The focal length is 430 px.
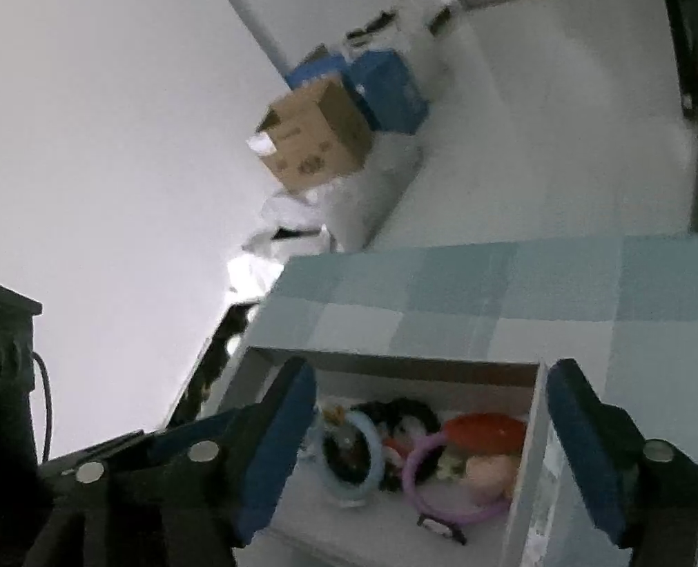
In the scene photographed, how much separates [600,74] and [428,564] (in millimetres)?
1332

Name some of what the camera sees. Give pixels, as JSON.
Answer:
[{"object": "purple ring", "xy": [410, 470]}, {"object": "blue bracelet", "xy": [377, 458]}]

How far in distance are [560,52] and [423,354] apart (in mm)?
1442

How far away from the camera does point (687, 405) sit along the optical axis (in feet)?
0.47

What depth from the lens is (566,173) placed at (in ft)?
2.81

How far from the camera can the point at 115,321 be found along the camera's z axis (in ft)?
3.09

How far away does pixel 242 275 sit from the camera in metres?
1.13

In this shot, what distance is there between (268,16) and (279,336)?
1.28 meters

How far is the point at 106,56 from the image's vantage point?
0.84 m

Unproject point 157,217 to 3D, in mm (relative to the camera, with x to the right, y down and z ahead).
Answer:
(-501, -158, 1013)

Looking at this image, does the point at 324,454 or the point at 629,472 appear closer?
the point at 629,472

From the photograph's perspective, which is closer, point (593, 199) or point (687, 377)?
point (687, 377)

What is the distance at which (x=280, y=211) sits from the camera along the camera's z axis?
1199 millimetres

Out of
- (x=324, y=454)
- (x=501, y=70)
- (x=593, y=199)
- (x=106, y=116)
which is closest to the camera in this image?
(x=324, y=454)

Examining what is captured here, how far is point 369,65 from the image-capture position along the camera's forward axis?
3.883ft

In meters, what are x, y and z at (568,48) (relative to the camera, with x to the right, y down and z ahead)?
(0.750, -0.840, 1.201)

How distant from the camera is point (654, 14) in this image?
3.462 ft

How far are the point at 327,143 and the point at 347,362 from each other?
3.071 ft
